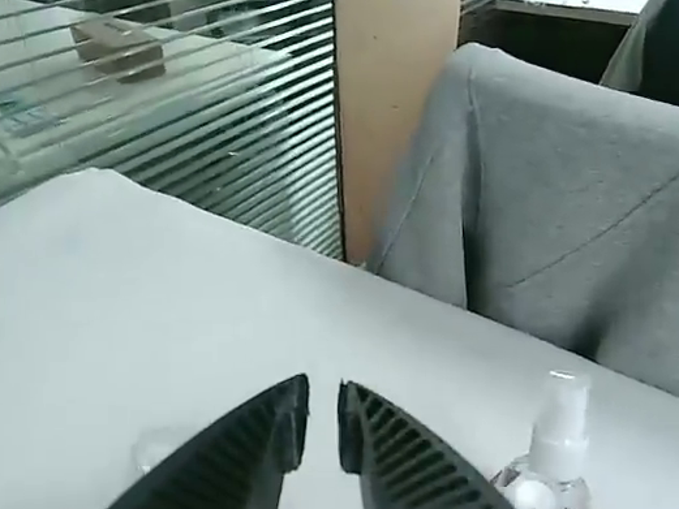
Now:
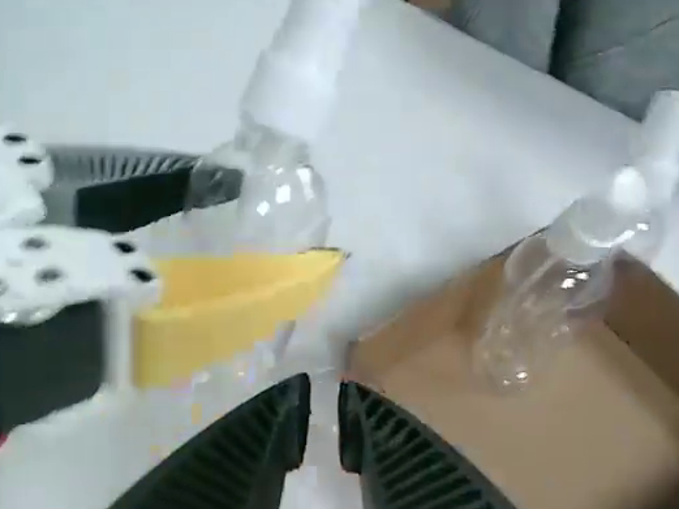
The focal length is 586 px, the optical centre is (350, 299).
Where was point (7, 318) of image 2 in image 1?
out of view
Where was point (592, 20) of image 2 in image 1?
[494, 261]
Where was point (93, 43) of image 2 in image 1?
[36, 329]
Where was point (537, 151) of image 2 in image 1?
[468, 384]
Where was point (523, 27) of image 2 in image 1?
[436, 270]
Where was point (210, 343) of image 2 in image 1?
out of view
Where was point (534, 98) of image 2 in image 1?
[458, 331]
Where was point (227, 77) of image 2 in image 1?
[166, 346]
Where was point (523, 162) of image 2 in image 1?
[456, 397]
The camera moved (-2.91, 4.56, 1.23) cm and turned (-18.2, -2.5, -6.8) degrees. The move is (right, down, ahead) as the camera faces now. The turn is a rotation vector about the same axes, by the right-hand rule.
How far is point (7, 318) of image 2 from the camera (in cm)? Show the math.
Same point in image 1: out of view, so can't triangulate
Depth ≈ 11.7 cm
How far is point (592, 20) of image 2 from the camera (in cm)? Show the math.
Same point in image 1: (494, 261)
Lens distortion: small
Without the rotation = (494, 261) rotated by (18.2, 2.5, 6.8) degrees = (548, 83)
Disparity in y = 83 − 20 = 63 px
Pixels from centre = 83 − 299 = -216 px
Depth = (focal length × move down − pixels from centre × move ahead) / disparity = (586 × 4.56 − (-216) × 1.23) / 63 = (2672.16 − (-265.68)) / 63 = 2937.84 / 63 = 46.6 cm
